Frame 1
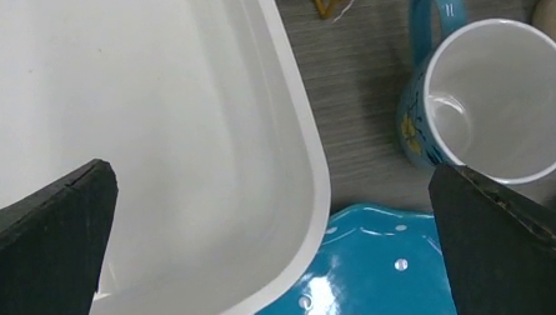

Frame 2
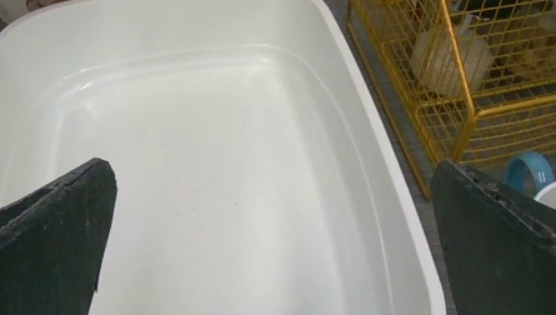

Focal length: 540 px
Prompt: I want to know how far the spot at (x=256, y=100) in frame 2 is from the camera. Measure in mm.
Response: 480mm

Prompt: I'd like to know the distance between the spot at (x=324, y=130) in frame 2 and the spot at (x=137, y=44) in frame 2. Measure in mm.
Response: 183mm

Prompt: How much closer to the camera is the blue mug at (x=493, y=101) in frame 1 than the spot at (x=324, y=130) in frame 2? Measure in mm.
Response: 125mm

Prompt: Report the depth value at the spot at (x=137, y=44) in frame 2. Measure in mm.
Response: 477mm

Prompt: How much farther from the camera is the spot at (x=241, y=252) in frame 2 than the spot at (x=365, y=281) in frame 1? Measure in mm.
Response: 63mm

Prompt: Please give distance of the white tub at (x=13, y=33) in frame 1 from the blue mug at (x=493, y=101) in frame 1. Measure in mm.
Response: 308mm

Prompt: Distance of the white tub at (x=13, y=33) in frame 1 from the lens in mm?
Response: 348mm

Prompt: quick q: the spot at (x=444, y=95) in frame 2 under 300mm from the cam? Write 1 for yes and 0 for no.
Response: 0

